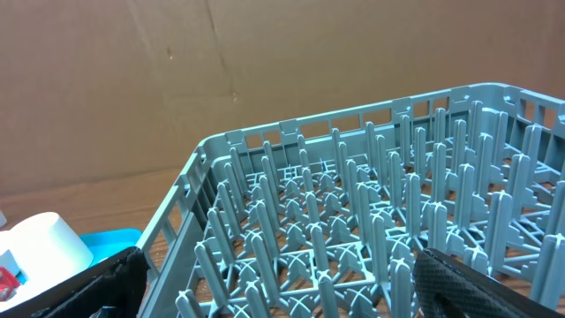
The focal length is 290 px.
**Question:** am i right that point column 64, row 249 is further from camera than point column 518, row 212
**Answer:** yes

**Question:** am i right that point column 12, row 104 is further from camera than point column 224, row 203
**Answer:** yes

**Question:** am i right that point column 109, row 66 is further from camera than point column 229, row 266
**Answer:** yes

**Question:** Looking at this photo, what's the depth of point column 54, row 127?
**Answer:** 648 millimeters

